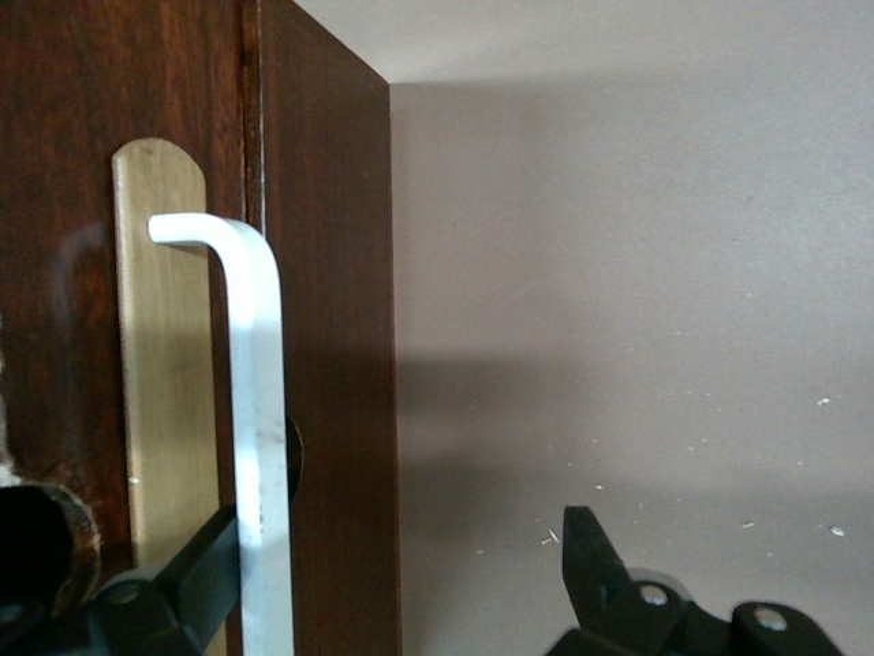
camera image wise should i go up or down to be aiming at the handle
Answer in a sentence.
Shift up, then it points at the handle.
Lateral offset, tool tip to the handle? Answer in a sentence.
That's 38 mm left.
